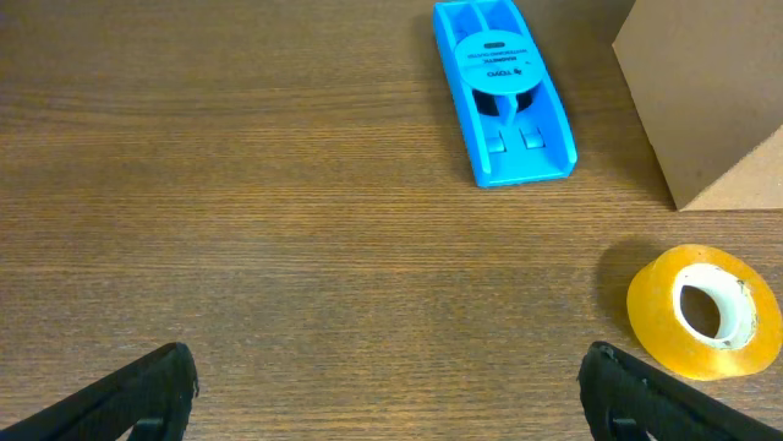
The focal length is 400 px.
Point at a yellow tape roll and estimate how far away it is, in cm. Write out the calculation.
Pixel: (735, 354)
Endpoints: (705, 246), (705, 379)
Apparent size = 379 − 246 = 133 px
Physical size ≈ 5.8 cm
Distance = focal length × physical size / apparent size = 400 × 5.8 / 133 = 17.4 cm
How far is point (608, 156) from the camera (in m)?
0.23
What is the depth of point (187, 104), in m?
0.26
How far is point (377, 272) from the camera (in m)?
0.20
